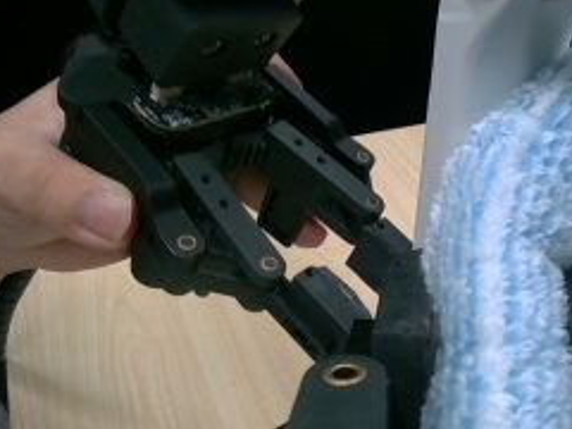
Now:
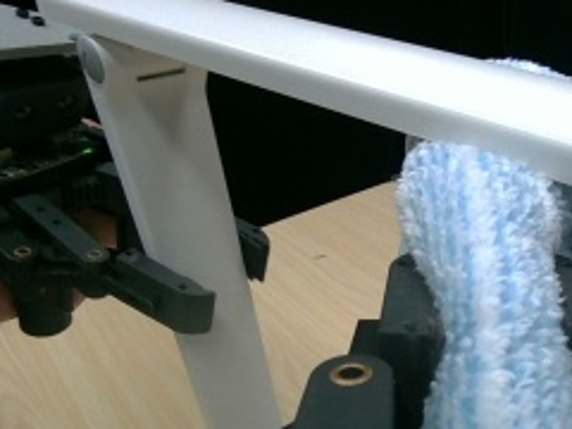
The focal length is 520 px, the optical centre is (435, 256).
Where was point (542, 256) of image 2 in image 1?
moved
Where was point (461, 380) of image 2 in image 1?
moved
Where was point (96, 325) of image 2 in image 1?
hidden
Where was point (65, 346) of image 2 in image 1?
hidden
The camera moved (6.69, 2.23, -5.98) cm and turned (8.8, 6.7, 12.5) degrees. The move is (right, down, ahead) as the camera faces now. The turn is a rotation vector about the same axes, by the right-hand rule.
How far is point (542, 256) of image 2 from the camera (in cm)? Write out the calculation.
Match in image 1: it moved, so can't triangulate
Estimated depth ≈ 8.4 cm
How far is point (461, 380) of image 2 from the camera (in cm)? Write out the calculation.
Match in image 1: it moved, so can't triangulate
Estimated depth ≈ 7.2 cm
